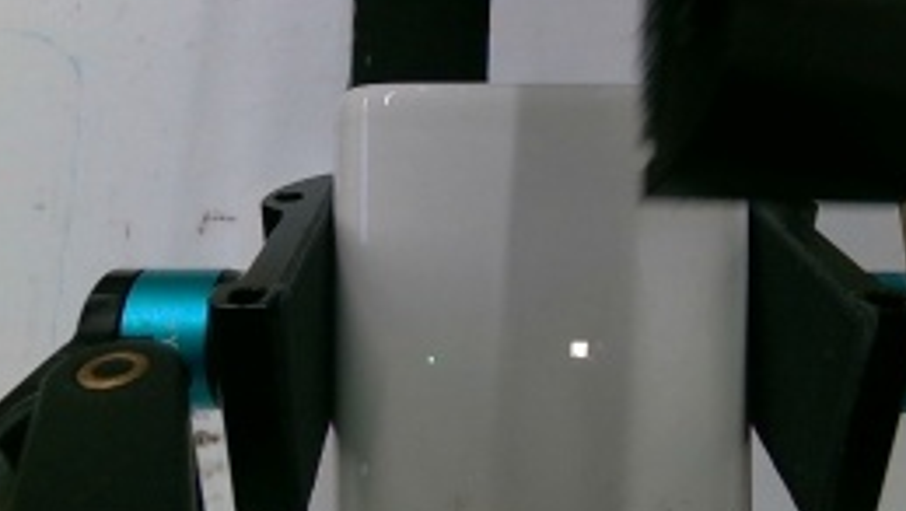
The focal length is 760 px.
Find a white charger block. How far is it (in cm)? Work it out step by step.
Position in the image: (540, 288)
Edge pixels: (341, 309), (743, 309)
Span in the image = 743 - 341 = 402 px
Real span ≈ 4.1 cm
Distance = focal length · real span / span in the image = 760 · 4.1 / 402 = 7.8 cm
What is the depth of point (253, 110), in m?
0.291
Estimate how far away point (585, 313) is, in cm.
7.6
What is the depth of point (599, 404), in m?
0.076
